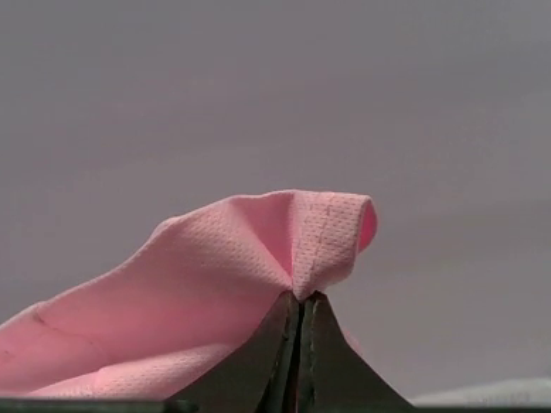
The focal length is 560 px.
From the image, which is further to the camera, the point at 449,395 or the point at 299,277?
the point at 449,395

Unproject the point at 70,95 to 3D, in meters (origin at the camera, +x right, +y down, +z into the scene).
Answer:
(-0.217, -0.117, 0.621)

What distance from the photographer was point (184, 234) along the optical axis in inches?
5.81

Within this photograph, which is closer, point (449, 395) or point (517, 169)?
point (517, 169)

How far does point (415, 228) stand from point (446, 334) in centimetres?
17.0

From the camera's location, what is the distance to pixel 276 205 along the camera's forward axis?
0.500 ft

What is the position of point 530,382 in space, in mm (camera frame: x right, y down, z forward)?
(367, 254, 751)

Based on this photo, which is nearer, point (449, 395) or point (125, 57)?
point (125, 57)

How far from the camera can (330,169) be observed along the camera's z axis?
0.649m

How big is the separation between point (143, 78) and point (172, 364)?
49.9cm

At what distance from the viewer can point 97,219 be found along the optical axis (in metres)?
0.670

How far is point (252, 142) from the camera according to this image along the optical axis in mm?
637

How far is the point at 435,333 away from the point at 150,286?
2.126 feet

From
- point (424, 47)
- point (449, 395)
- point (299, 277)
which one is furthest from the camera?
point (449, 395)

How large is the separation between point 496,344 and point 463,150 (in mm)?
290

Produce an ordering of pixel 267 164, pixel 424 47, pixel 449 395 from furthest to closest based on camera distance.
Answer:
pixel 449 395
pixel 267 164
pixel 424 47

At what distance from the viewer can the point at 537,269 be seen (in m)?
0.698

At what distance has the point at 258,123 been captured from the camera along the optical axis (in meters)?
0.630

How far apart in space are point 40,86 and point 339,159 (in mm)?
330

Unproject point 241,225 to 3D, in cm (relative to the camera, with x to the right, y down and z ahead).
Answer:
(-0.9, 0.5, 15.0)

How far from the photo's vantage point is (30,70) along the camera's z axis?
0.612 metres

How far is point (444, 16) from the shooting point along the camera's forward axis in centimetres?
58.7

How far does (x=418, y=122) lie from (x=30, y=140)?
0.431 m
